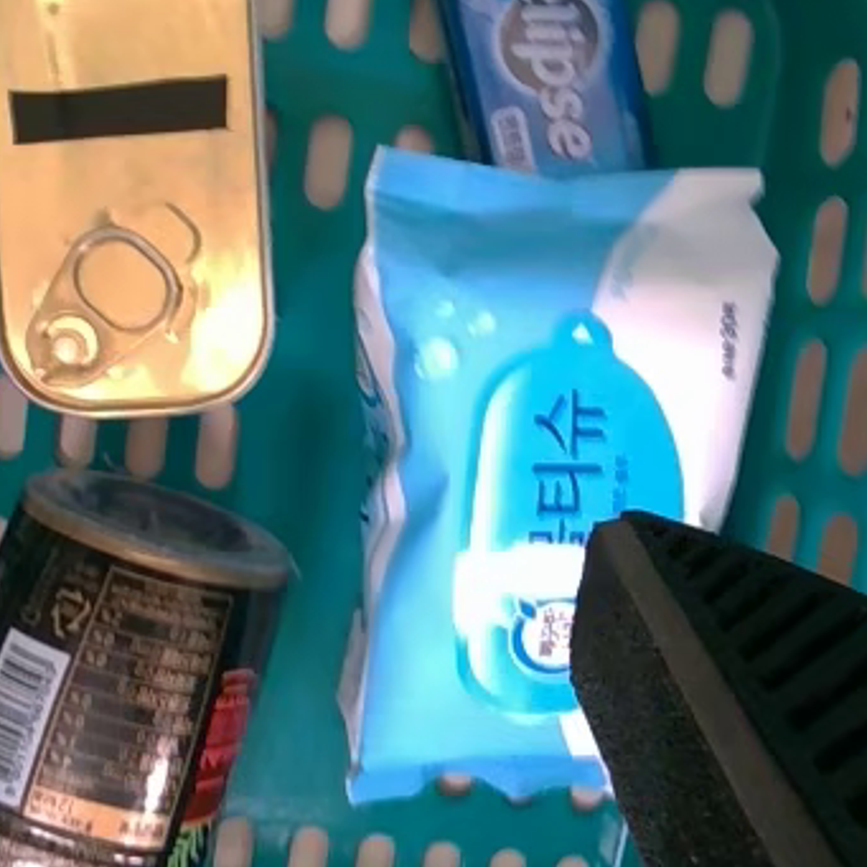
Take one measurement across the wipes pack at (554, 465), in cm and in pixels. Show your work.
Physical size: about 13.9 cm
Edge pixels: (536, 792), (571, 182)
Size in the image = sqrt((571 - 536)^2 + (792 - 182)^2) = 611 px
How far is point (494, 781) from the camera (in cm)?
23.3
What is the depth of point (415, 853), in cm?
26.6
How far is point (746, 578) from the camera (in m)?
0.100
